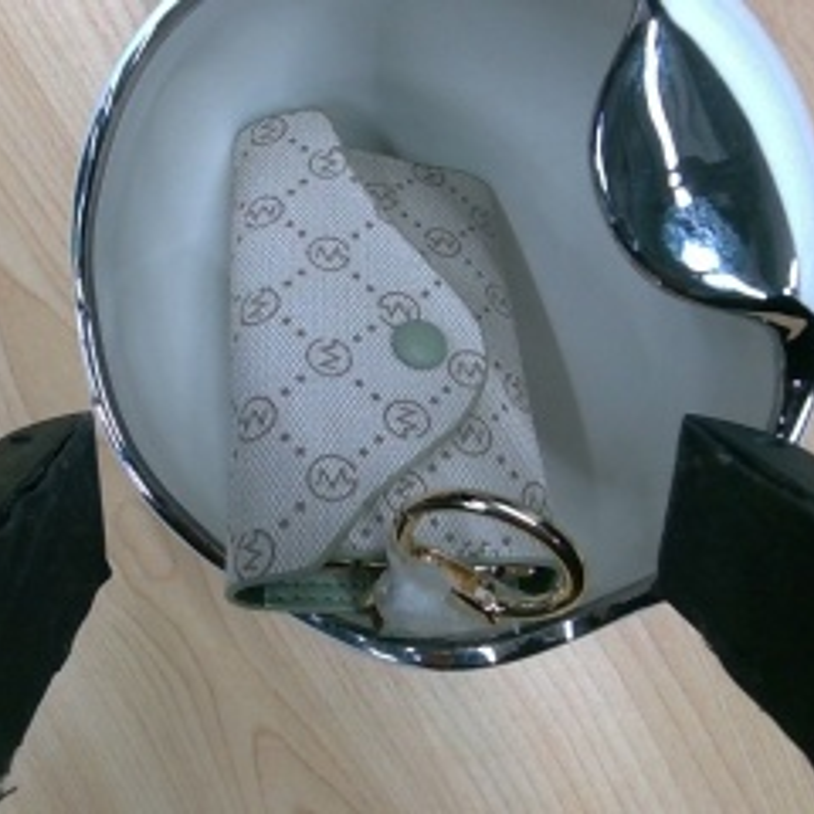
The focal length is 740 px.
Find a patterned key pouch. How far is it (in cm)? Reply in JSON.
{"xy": [381, 401], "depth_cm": 13.0}
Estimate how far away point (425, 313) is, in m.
0.139
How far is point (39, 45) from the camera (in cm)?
19.8
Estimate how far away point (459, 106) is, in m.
0.162
